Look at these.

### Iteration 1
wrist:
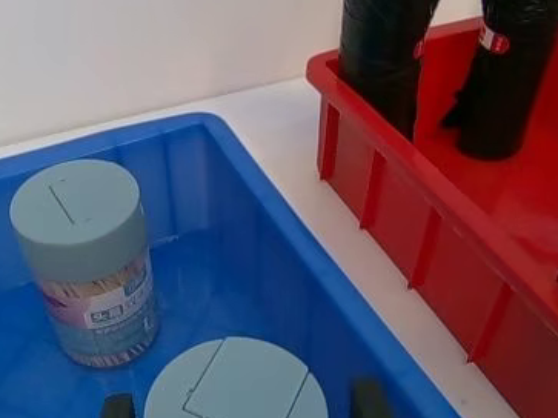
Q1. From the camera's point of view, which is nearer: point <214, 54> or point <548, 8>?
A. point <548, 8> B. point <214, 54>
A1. A. point <548, 8>

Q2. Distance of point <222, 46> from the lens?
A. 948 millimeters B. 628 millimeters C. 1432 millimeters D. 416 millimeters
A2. D. 416 millimeters

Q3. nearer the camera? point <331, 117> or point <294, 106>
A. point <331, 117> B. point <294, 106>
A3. A. point <331, 117>


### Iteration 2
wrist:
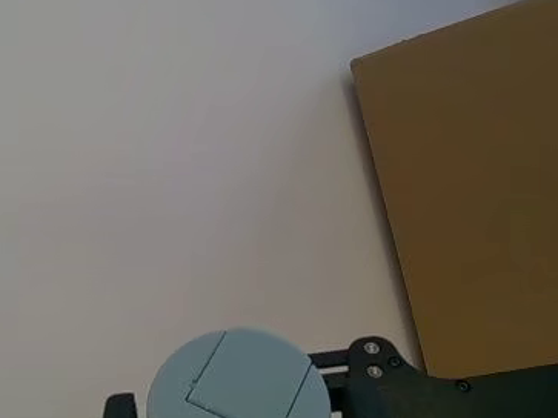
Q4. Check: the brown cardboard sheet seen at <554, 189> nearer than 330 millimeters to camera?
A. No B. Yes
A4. A. No

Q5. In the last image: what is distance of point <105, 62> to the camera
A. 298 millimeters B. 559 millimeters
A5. B. 559 millimeters

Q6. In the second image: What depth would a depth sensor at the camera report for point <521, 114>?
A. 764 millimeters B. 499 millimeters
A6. A. 764 millimeters

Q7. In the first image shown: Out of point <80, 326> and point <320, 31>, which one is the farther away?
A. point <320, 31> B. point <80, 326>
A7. A. point <320, 31>

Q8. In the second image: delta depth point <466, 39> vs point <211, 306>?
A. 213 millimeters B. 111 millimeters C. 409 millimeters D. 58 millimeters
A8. B. 111 millimeters

